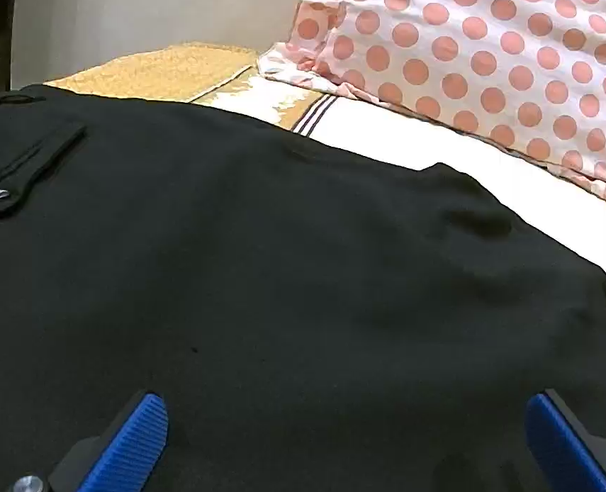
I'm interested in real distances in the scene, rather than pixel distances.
The distance from the point at x=449, y=193 to the point at x=50, y=185 is 8.1 in.
The direct distance between the point at x=312, y=30 and the point at x=381, y=291 works out to 17.6 in.
The depth of the point at x=449, y=193 exceeds that of the point at x=181, y=244 by 3.1 in.
The point at x=50, y=185 lies at roughly 6.6 in from the camera.
Looking through the camera, the point at x=135, y=305 is about 5.2 in away.
Between the point at x=312, y=30 and the point at x=381, y=291, the lens is nearest to the point at x=381, y=291.
